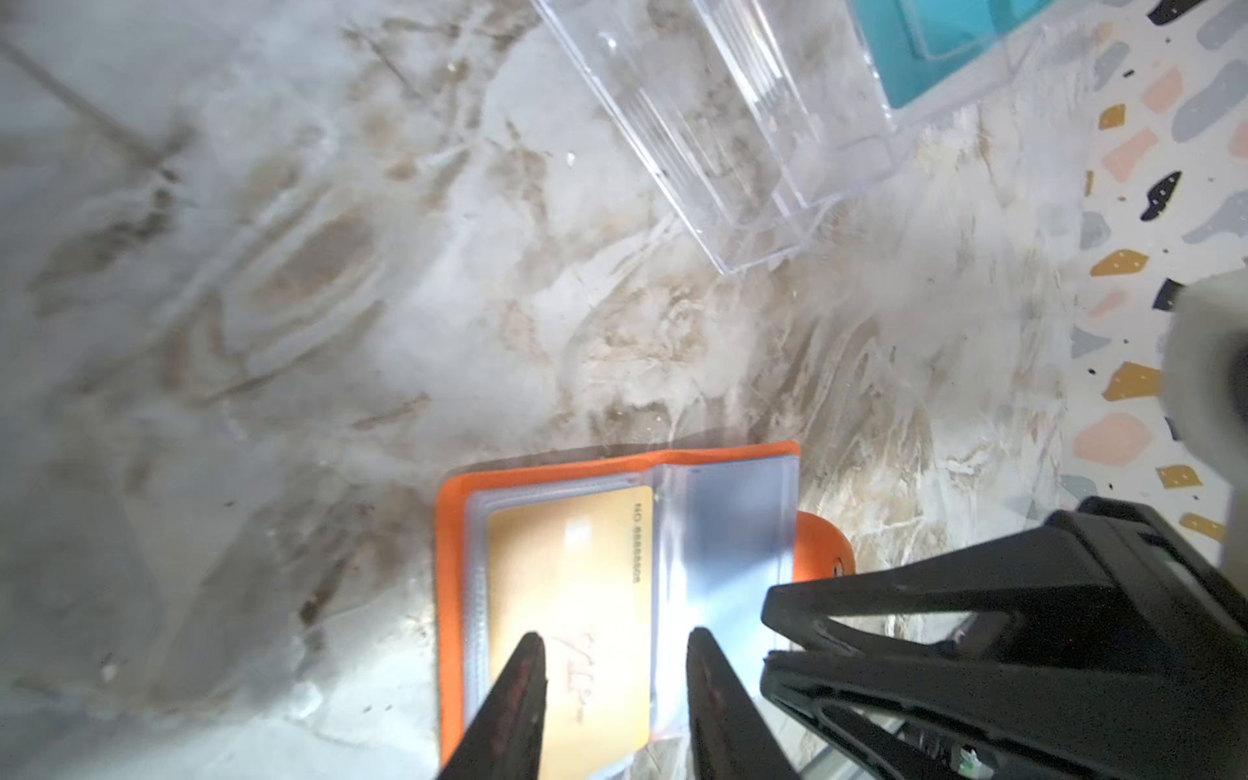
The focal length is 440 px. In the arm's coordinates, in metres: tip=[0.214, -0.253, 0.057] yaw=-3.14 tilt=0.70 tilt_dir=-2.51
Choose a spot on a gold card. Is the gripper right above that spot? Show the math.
Gold card: at (574, 574)
Spot straight below the gripper: (534, 590)
Gap right in the picture ≈ 0.012 m
Gap up in the picture ≈ 0.002 m
Picture right, in the arm's axes = (cos(yaw), sin(yaw)) = (cos(-3.14), sin(-3.14)) = (-1.000, -0.002)
Picture up, in the arm's axes = (-sin(yaw), cos(yaw)) = (0.002, -1.000)
Move = gap right · picture right + gap up · picture up = 0.012 · (-1.000, -0.002) + 0.002 · (0.002, -1.000) = (-0.012, -0.002) m
Goal = tip + move = (0.214, -0.253) + (-0.012, -0.002) = (0.202, -0.255) m
Distance to move = √((-0.012)² + (-0.002)²) = 0.012 m
Lined up (within 0.02 m)? 0.012 < 0.02, so yes
